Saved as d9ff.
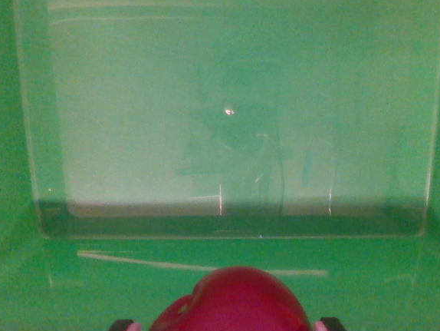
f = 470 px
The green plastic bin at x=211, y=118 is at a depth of 15.5 in.
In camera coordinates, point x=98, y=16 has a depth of 14.9 in.
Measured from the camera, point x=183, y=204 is 16.2 in away.
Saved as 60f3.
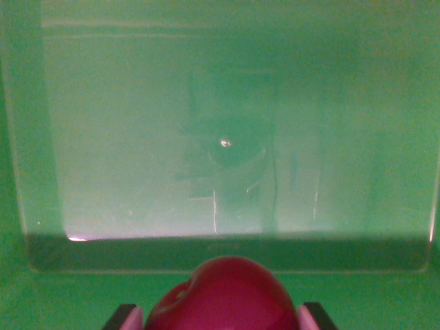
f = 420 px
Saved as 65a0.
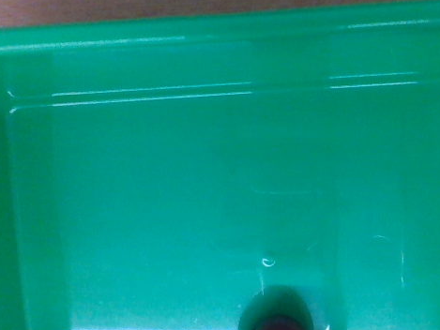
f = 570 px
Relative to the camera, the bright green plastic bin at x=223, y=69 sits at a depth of 12.6 in.
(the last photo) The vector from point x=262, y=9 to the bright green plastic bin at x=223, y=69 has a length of 2.9 in.
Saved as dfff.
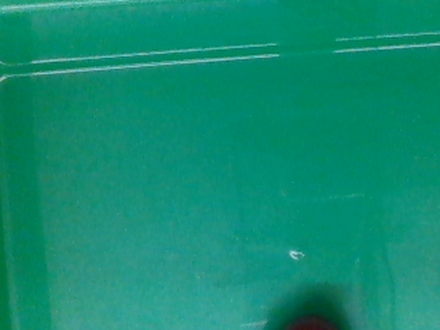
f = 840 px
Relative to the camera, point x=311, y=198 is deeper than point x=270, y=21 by 3.1 in.
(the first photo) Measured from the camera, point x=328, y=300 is 13.3 in away.
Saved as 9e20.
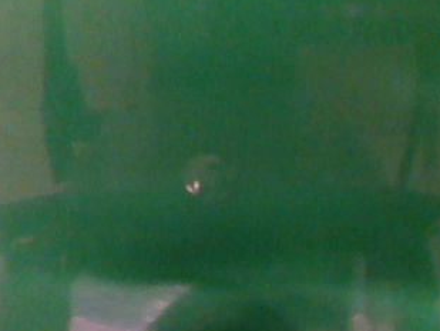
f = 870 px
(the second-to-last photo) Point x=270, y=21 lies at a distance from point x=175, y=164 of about 4.7 in.
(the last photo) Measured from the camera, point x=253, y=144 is 6.1 in away.
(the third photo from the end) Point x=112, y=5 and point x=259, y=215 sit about 6.7 in from each other.
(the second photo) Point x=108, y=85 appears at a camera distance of 12.9 in.
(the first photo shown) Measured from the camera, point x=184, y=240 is 16.4 in away.
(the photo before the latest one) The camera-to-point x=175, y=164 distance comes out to 19.2 in.
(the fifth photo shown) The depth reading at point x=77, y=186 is 6.1 in.
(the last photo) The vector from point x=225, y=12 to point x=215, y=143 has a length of 0.9 in.
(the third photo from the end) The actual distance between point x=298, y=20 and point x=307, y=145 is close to 5.9 in.
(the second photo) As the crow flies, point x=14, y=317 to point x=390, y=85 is 13.1 in.
